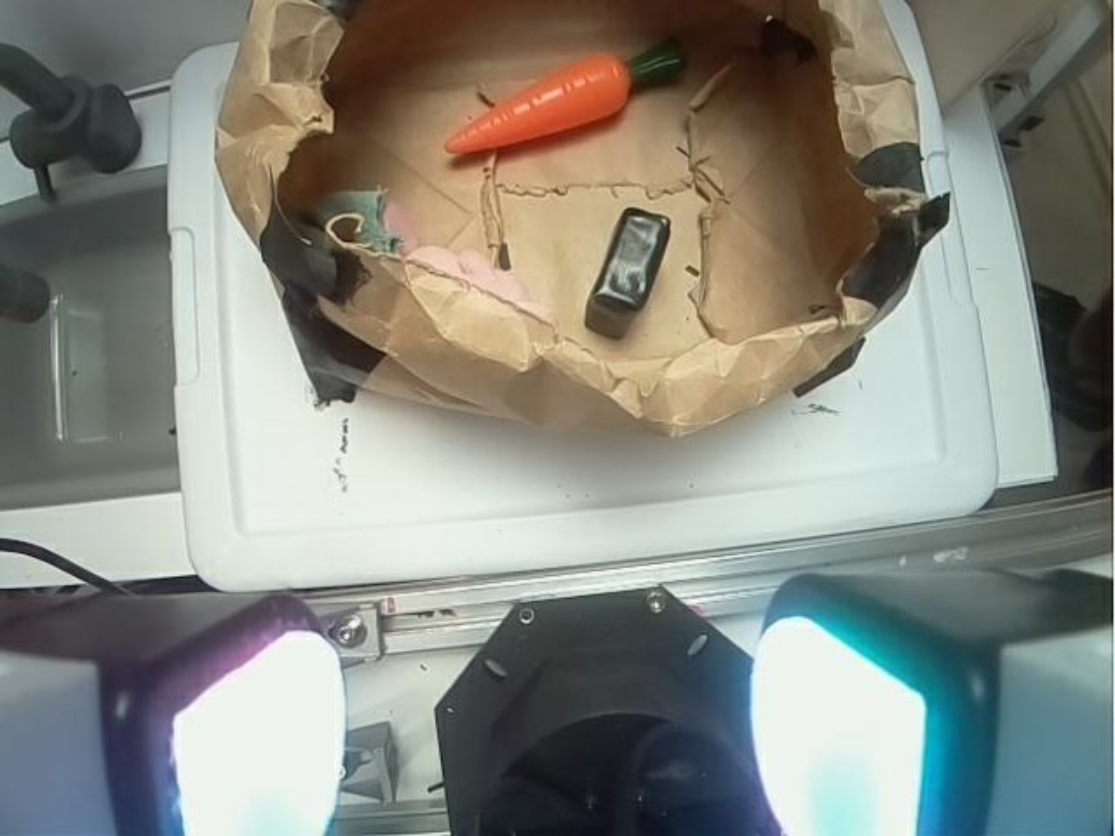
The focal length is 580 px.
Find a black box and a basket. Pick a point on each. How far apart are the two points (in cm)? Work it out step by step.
Black box: pixel (628, 270), depth: about 24.6 cm
Basket: pixel (523, 357), depth: about 16.5 cm
Offset across the image: about 6.4 cm
Depth offset = 24.6 - 16.5 = 8.1 cm
Straight-line distance = sqrt(offset across the image^2 + depth offset^2) = sqrt(6.4^2 + 8.1^2) = 10.3 cm
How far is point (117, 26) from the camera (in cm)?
27.4
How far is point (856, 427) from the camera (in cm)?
27.4
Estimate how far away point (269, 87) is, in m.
0.18
